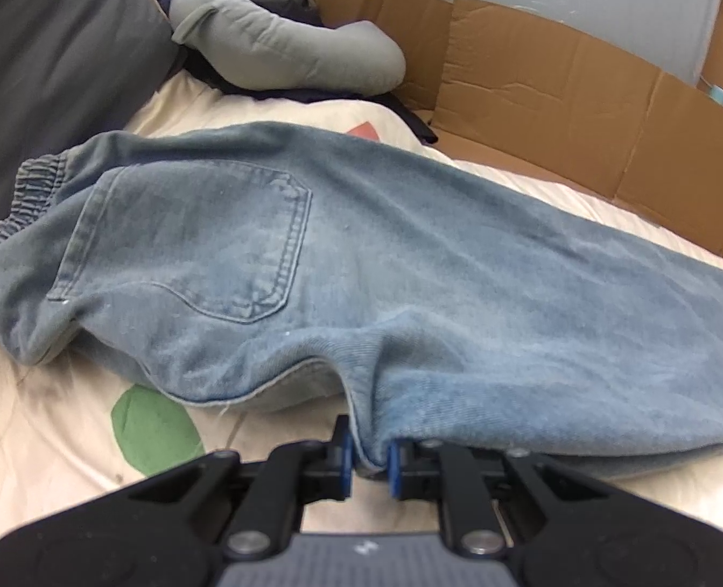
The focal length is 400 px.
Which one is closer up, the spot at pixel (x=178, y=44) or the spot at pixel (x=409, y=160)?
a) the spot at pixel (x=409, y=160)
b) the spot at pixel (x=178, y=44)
a)
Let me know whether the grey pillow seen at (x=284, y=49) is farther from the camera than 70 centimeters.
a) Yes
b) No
b)
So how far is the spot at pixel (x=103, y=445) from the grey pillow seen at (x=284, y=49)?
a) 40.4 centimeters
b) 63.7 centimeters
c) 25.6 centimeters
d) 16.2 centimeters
a)
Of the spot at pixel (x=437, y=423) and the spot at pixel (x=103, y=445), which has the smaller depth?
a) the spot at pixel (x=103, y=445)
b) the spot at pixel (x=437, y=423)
b)
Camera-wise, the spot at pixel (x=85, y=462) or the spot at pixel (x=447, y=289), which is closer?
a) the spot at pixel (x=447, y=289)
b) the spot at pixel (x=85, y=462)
b)
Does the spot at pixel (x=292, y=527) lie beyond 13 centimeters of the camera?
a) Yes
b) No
b)
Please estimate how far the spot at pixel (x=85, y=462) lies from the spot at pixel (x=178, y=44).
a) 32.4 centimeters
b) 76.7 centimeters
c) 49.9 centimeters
c)
